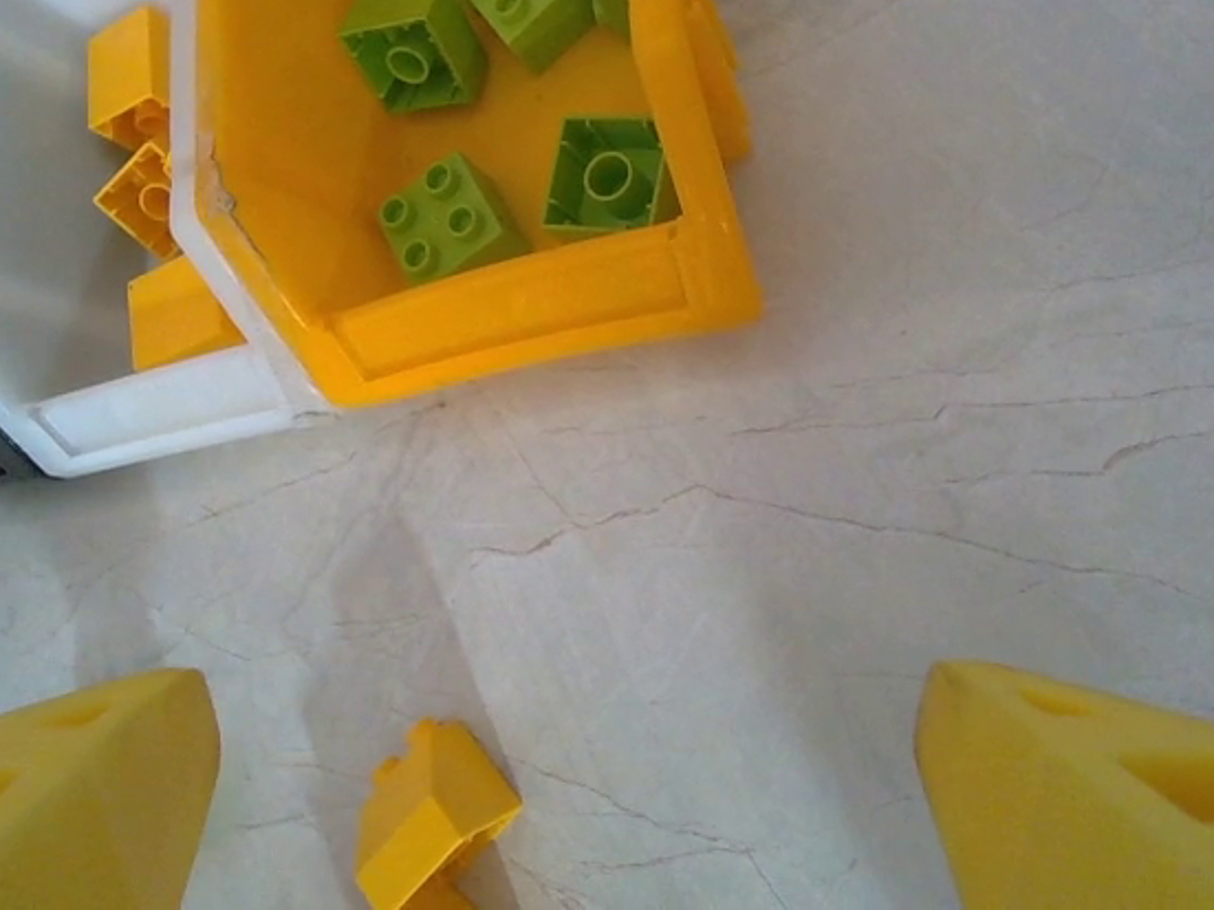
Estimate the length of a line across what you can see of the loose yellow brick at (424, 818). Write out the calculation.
Real span ~ 3.4 cm
Endpoints: (370, 793), (486, 847)
Span in pixels = sqrt((486 - 370)**2 + (847 - 793)**2) = 128 px
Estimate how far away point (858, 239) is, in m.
0.217
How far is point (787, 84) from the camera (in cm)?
23.2
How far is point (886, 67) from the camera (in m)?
0.221
